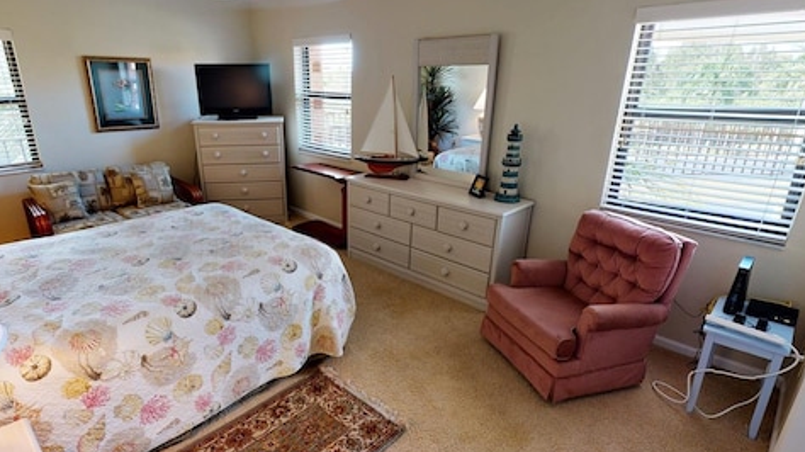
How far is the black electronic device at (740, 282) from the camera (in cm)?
207.4
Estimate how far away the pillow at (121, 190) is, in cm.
390.3
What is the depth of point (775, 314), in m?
2.08
